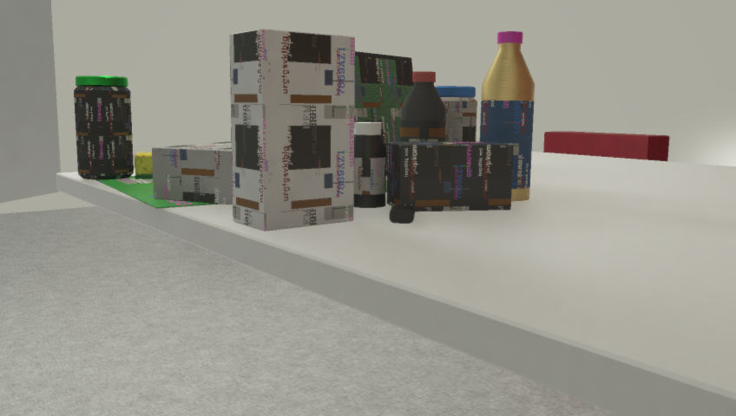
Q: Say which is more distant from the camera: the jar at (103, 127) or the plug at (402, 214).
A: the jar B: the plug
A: A
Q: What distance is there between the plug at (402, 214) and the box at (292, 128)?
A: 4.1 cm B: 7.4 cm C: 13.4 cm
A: C
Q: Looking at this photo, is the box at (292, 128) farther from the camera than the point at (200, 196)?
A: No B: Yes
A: A
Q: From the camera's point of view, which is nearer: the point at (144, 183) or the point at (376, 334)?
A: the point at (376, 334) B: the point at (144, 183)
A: B
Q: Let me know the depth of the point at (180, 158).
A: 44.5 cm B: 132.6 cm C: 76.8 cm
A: C
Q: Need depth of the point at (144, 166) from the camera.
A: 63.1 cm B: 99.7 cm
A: B
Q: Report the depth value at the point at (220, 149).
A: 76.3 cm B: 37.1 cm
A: A
